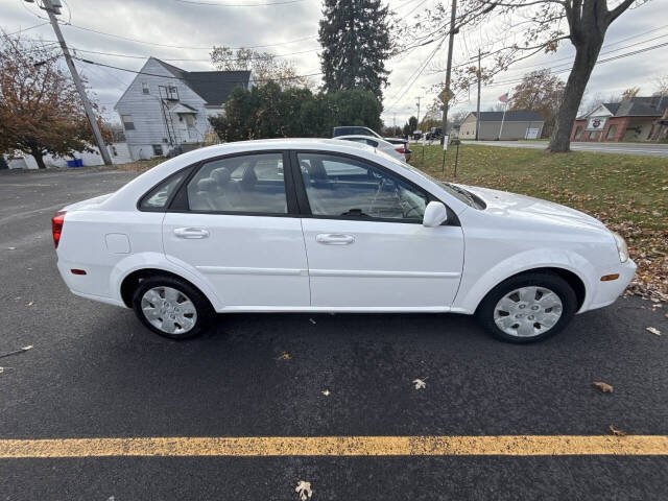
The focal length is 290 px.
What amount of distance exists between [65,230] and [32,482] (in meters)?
1.72

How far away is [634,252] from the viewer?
161 inches

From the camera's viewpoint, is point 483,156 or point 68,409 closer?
point 68,409

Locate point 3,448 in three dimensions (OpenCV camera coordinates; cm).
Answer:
(-199, 119, 174)

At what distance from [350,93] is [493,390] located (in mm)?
23136

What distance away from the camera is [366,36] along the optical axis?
31.2 metres

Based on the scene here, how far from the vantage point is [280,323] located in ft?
9.36

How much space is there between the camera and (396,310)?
244 centimetres

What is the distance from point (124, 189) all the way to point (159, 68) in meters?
36.0

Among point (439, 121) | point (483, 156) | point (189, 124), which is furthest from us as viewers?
point (439, 121)

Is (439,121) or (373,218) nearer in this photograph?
(373,218)

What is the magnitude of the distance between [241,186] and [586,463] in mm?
2829

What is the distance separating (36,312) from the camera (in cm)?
311

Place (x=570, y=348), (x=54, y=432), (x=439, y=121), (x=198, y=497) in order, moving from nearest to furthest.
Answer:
(x=198, y=497) → (x=54, y=432) → (x=570, y=348) → (x=439, y=121)

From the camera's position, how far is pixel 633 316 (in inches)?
110

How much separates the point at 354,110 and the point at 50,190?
17684 mm

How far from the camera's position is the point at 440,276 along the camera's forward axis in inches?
90.0

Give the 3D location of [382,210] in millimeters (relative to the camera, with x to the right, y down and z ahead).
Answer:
(380, -315, 2262)

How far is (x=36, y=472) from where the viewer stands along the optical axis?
1596 mm

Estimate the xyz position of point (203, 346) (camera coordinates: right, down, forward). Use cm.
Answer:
(-116, 85, 257)

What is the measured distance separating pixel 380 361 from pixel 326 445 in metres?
0.80

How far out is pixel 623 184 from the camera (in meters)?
6.67

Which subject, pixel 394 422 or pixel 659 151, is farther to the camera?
pixel 659 151
